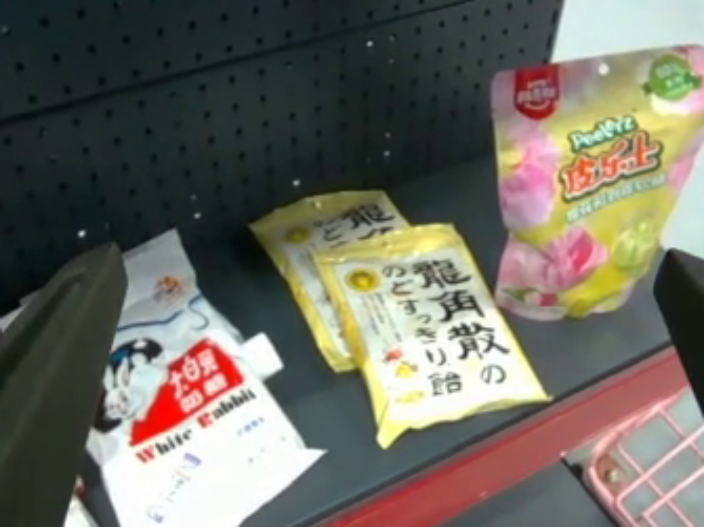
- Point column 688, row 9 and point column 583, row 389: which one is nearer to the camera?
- point column 583, row 389
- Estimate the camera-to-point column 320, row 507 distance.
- 45.4 centimetres
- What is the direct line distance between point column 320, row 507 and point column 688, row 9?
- 238.6 centimetres
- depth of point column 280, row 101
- 58.6 centimetres
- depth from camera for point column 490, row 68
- 67.2 centimetres
